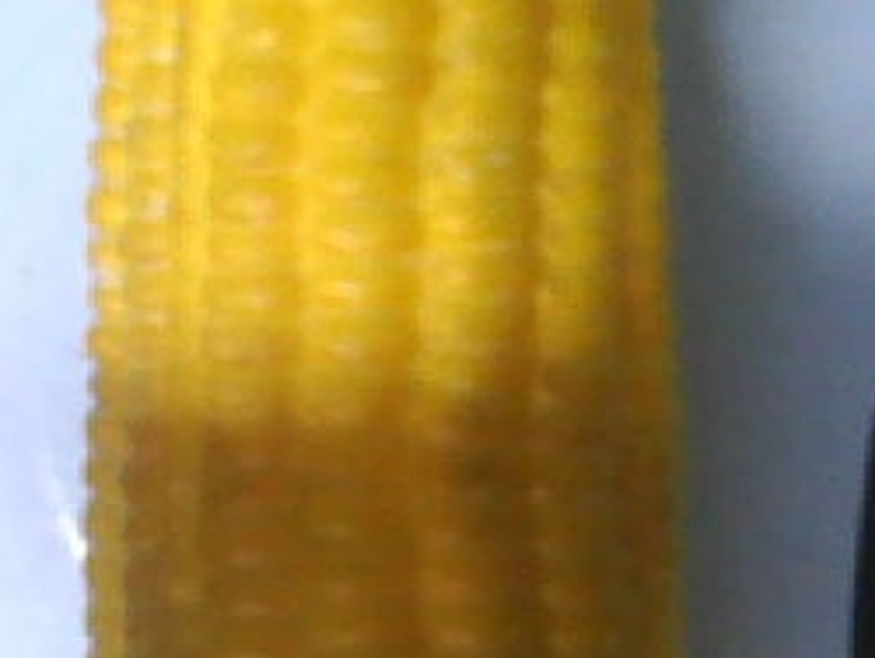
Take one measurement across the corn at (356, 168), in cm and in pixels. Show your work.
Actual span ≈ 4.5 cm
Edge pixels: (96, 168), (659, 168)
Span in pixels = 659 - 96 = 563 px
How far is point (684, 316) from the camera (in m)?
0.163
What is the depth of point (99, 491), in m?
0.140
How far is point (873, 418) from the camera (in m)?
0.157
